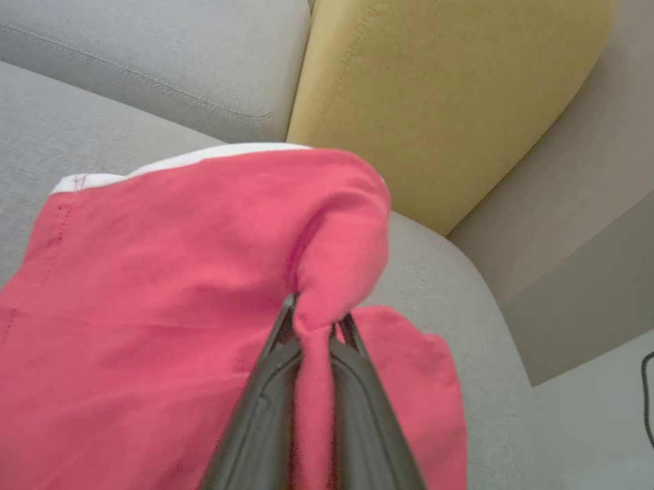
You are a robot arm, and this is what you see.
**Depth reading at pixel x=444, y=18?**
37.2 cm.

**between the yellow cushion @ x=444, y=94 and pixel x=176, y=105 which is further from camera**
Pixel x=176, y=105.

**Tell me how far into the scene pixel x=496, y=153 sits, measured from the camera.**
44.6 cm.

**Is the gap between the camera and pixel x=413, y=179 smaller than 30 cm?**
No.

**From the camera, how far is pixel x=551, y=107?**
41.1 cm.

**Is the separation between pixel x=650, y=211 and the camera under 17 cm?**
No.

